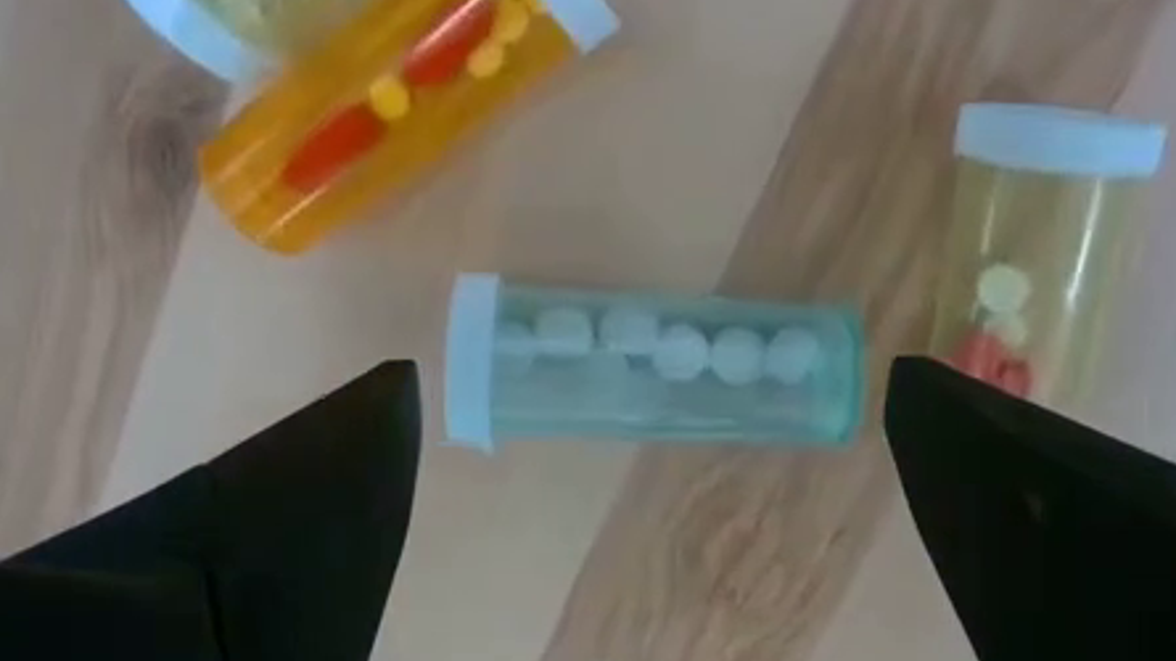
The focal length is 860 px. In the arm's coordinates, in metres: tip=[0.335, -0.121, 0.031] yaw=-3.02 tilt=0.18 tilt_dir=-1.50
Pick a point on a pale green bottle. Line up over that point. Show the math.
Pale green bottle: pixel (654, 366)
Where the gripper would land: (650, 346)
Gap right in the image ≈ 0.001 m
Gap up in the image ≈ -0.003 m
Image right, in the arm's axes = (cos(yaw), sin(yaw)) = (cos(-3.02), sin(-3.02)) = (-0.993, -0.121)
Image up, in the arm's axes = (-sin(yaw), cos(yaw)) = (0.121, -0.993)
Move = gap right · image right + gap up · image up = 0.001 · (-0.993, -0.121) + (-0.003) · (0.121, -0.993) = (-0.001, 0.003) m
Goal = tip + move = (0.335, -0.121) + (-0.001, 0.003) = (0.334, -0.118) m
Length of the move = √((-0.001)² + 0.003²) = 0.003 m
Lined up to begin with (within 0.02 m)? 0.003 < 0.02, so yes
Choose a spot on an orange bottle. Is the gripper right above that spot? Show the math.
Orange bottle: pixel (405, 77)
Where the gripper would land: (650, 346)
Gap right in the image ≈ -0.036 m
Gap up in the image ≈ 0.041 m
Image right, in the arm's axes = (cos(yaw), sin(yaw)) = (cos(-3.02), sin(-3.02)) = (-0.993, -0.121)
Image up, in the arm's axes = (-sin(yaw), cos(yaw)) = (0.121, -0.993)
Move = gap right · image right + gap up · image up = -0.036 · (-0.993, -0.121) + 0.041 · (0.121, -0.993) = (0.041, -0.036) m
Goal = tip + move = (0.335, -0.121) + (0.041, -0.036) = (0.376, -0.157) m
Length of the move = √(0.041² + (-0.036)²) = 0.055 m
Lined up (within 0.02 m)? 0.055 ≥ 0.02, so no
